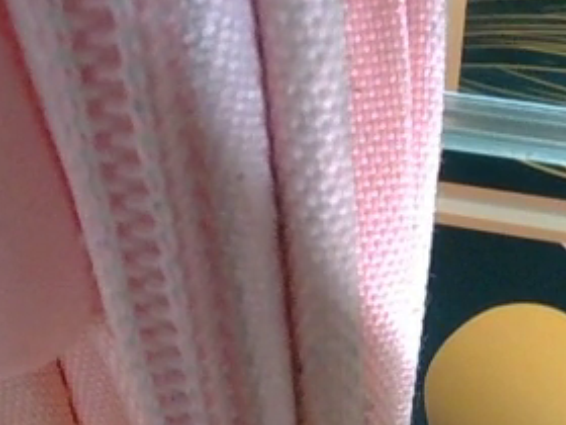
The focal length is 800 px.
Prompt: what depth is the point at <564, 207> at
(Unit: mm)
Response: 779

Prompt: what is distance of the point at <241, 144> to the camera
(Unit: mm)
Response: 68

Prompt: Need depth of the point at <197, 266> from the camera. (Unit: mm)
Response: 68

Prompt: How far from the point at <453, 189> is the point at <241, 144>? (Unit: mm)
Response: 755

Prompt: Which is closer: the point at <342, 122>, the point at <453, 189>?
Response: point at <342, 122>

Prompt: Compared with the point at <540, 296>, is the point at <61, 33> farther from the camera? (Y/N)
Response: N

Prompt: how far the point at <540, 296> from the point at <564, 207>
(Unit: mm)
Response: 91

